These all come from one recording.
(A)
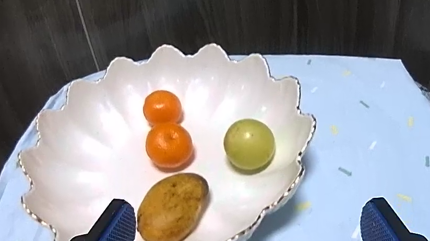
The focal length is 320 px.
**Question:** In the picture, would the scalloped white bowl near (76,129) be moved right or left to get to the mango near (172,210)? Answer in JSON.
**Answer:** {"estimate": "right"}

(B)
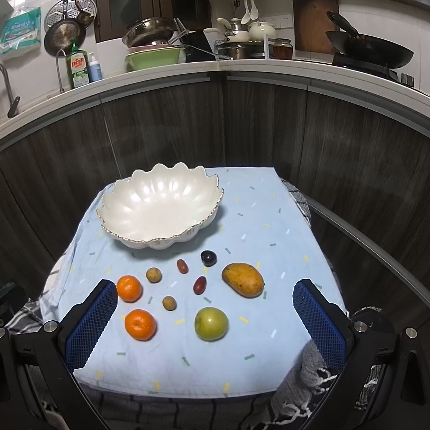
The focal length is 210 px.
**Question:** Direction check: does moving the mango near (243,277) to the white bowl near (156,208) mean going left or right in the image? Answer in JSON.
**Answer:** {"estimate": "left"}

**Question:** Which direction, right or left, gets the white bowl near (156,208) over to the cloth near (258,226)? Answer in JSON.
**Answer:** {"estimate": "right"}

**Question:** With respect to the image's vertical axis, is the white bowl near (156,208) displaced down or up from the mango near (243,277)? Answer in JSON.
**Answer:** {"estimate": "up"}

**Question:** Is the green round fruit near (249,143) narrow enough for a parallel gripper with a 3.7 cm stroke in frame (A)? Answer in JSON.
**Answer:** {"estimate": false}

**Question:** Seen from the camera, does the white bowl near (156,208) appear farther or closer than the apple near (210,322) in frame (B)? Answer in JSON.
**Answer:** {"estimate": "farther"}

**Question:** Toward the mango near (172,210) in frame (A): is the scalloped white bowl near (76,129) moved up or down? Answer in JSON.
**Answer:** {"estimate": "down"}

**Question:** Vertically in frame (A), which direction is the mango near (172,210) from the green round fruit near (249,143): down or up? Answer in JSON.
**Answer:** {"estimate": "down"}

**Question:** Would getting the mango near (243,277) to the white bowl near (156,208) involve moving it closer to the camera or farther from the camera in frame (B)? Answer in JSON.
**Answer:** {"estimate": "farther"}

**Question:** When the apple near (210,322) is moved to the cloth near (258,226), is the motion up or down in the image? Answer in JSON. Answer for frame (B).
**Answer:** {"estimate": "up"}

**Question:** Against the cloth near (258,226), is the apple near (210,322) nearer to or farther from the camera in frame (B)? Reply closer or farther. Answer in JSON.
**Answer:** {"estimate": "closer"}

